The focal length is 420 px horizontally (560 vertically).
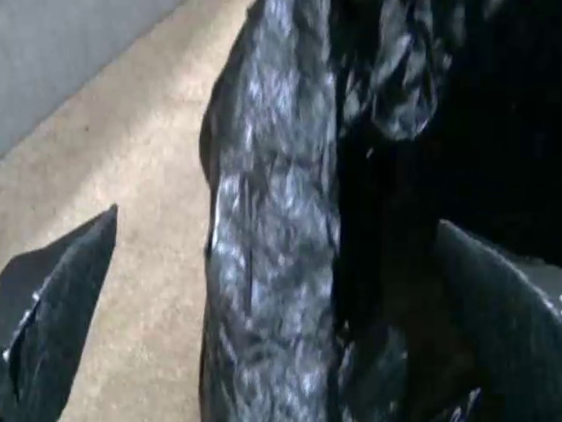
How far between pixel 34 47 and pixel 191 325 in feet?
0.802

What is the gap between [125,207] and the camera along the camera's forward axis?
410 mm

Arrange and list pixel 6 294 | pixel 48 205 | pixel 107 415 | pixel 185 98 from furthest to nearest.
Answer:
pixel 185 98 → pixel 48 205 → pixel 107 415 → pixel 6 294

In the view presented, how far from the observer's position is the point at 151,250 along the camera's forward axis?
393 mm

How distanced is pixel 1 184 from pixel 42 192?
44mm

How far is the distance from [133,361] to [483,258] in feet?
1.016

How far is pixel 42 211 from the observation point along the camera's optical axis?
39.9 centimetres

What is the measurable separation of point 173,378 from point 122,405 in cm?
4.5

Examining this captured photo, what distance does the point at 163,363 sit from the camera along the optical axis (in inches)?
13.83

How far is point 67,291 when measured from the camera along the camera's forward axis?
0.293 ft

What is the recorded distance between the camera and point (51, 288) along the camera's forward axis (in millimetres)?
83

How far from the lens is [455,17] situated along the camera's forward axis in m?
0.184

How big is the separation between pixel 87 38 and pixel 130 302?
214 mm

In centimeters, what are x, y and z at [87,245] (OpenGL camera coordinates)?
(-4.8, -0.6, -9.9)

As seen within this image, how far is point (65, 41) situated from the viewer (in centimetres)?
40.4

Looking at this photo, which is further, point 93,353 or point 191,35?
point 191,35

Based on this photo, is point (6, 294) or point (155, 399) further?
point (155, 399)

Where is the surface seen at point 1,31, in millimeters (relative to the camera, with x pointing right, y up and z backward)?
(-240, 116, -343)

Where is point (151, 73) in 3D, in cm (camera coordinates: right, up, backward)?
(-15.1, 11.9, -48.2)

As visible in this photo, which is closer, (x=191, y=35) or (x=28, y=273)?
(x=28, y=273)

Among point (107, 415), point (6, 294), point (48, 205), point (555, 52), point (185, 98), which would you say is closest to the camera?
point (6, 294)

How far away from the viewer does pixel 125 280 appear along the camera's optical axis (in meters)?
0.378

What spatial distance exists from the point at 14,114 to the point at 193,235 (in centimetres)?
20.1
